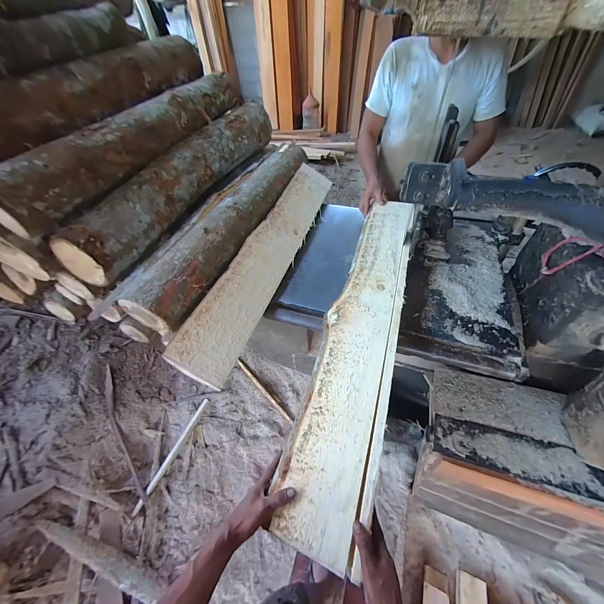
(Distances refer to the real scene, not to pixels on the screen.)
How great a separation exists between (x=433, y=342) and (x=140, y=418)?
1.28 m

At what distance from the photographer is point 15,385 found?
1.10 m

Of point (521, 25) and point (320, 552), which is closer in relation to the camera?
point (521, 25)

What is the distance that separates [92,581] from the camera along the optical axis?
3.118ft

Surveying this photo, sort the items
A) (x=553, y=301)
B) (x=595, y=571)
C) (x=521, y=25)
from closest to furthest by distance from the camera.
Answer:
(x=521, y=25)
(x=553, y=301)
(x=595, y=571)

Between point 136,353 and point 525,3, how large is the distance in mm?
1538

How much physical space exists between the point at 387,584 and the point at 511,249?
1.26 metres

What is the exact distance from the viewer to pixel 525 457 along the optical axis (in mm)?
773

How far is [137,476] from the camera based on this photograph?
1097 millimetres

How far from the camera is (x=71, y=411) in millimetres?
1109

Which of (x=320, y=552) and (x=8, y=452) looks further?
(x=8, y=452)

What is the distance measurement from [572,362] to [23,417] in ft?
6.61

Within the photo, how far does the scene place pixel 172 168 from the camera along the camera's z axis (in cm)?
96.2

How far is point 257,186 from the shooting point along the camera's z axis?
1.08 metres

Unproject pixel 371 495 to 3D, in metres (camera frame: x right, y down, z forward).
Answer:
(0.126, 0.351, 0.480)

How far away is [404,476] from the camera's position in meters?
1.20

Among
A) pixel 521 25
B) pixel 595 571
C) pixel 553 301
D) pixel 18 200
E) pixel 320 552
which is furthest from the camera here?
pixel 595 571

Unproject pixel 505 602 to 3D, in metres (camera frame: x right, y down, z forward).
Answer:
(0.823, 1.215, 1.070)

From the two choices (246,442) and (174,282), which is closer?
(174,282)

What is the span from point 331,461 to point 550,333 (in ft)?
2.48

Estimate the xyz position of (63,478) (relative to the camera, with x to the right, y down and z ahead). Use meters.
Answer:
(-0.909, 0.671, 1.006)

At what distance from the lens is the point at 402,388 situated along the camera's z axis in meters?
1.53

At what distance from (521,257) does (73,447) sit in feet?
6.21
